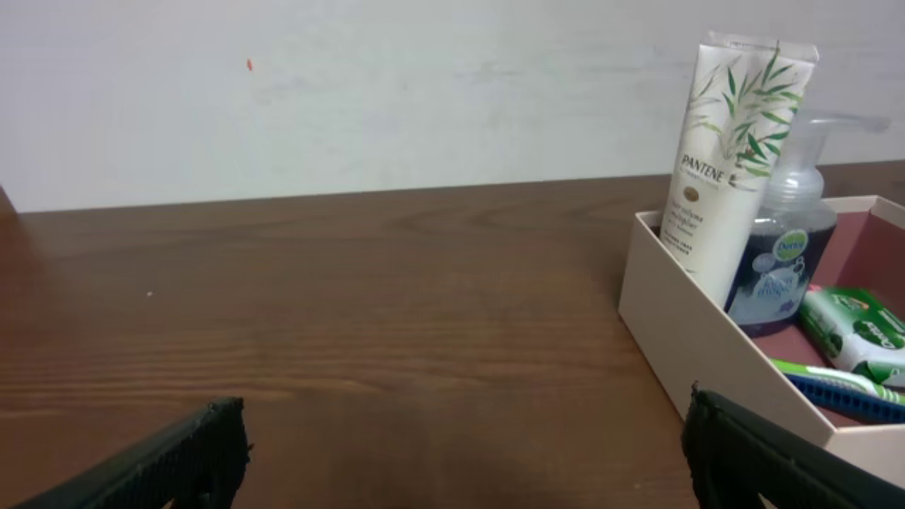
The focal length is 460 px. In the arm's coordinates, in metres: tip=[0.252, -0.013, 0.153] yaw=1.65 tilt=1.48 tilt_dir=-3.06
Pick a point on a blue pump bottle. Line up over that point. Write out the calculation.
Blue pump bottle: at (781, 252)
Going straight down, the gripper lands: below the image
Gap right in the image ~ 0.214 m
Gap up in the image ~ 0.198 m
Image right, in the arm's axes = (cos(yaw), sin(yaw)) = (cos(1.65), sin(1.65)) = (-0.079, 0.997)
Image up, in the arm's axes = (-sin(yaw), cos(yaw)) = (-0.997, -0.079)
Move = gap right * image right + gap up * image up = 0.214 * (-0.079, 0.997) + 0.198 * (-0.997, -0.079) = (-0.214, 0.198) m
Target = tip + move = (0.252, -0.013) + (-0.214, 0.198) = (0.038, 0.185) m
Length of the move = sqrt((-0.214)**2 + 0.198**2) = 0.292 m
Lined up to begin with (within 0.02 m)? 0.292 >= 0.02, so no
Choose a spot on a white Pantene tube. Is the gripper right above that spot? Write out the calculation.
White Pantene tube: at (731, 159)
Going straight down, the gripper lands: below the image
Gap right in the image ~ 0.150 m
Gap up in the image ~ 0.177 m
Image right, in the arm's axes = (cos(yaw), sin(yaw)) = (cos(1.65), sin(1.65)) = (-0.079, 0.997)
Image up, in the arm's axes = (-sin(yaw), cos(yaw)) = (-0.997, -0.079)
Move = gap right * image right + gap up * image up = 0.150 * (-0.079, 0.997) + 0.177 * (-0.997, -0.079) = (-0.188, 0.136) m
Target = tip + move = (0.252, -0.013) + (-0.188, 0.136) = (0.064, 0.123) m
Length of the move = sqrt((-0.188)**2 + 0.136**2) = 0.232 m
Lined up (within 0.02 m)? 0.232 >= 0.02, so no
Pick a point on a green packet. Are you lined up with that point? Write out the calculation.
Green packet: at (861, 325)
Going straight down, the gripper lands: below the image
Gap right in the image ~ 0.272 m
Gap up in the image ~ 0.177 m
Image right, in the arm's axes = (cos(yaw), sin(yaw)) = (cos(1.65), sin(1.65)) = (-0.079, 0.997)
Image up, in the arm's axes = (-sin(yaw), cos(yaw)) = (-0.997, -0.079)
Move = gap right * image right + gap up * image up = 0.272 * (-0.079, 0.997) + 0.177 * (-0.997, -0.079) = (-0.198, 0.257) m
Target = tip + move = (0.252, -0.013) + (-0.198, 0.257) = (0.054, 0.244) m
Length of the move = sqrt((-0.198)**2 + 0.257**2) = 0.324 m
Lined up (within 0.02 m)? 0.324 >= 0.02, so no
